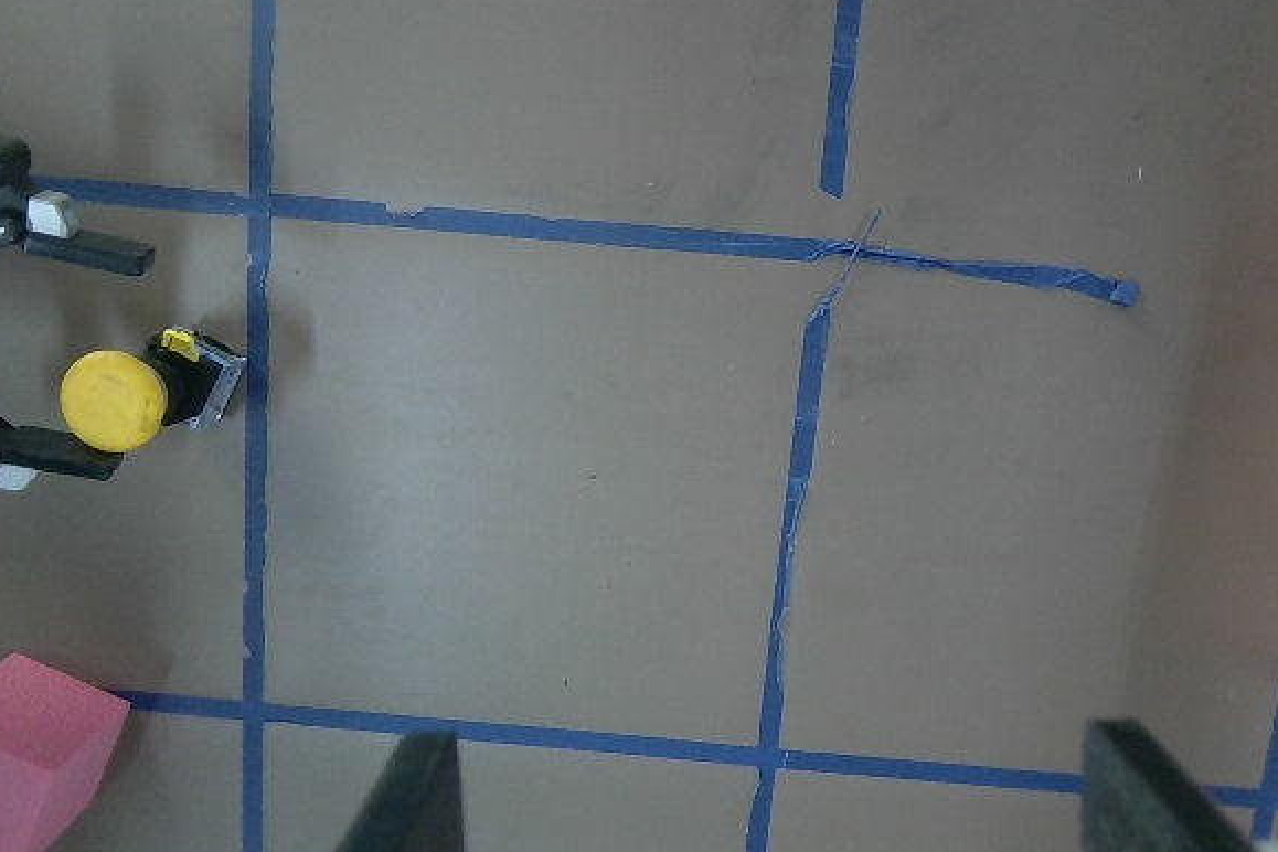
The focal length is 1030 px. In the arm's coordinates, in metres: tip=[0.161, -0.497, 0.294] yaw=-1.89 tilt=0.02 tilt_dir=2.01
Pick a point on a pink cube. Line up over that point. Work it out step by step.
Pink cube: at (49, 729)
Where the gripper would land: (731, 433)
Error right in the image ≈ -0.301 m
Error up in the image ≈ -0.121 m
Image right, in the arm's axes = (cos(yaw), sin(yaw)) = (cos(-1.89), sin(-1.89)) = (-0.314, -0.949)
Image up, in the arm's axes = (-sin(yaw), cos(yaw)) = (0.949, -0.314)
Move = error right × image right + error up × image up = -0.301 × (-0.314, -0.949) + (-0.121) × (0.949, -0.314) = (-0.020, 0.324) m
Goal = tip + move = (0.161, -0.497) + (-0.020, 0.324) = (0.141, -0.173) m
Distance to move = √((-0.020)² + 0.324²) = 0.325 m
Already lined up (within 0.02 m)? 0.325 ≥ 0.02, so no
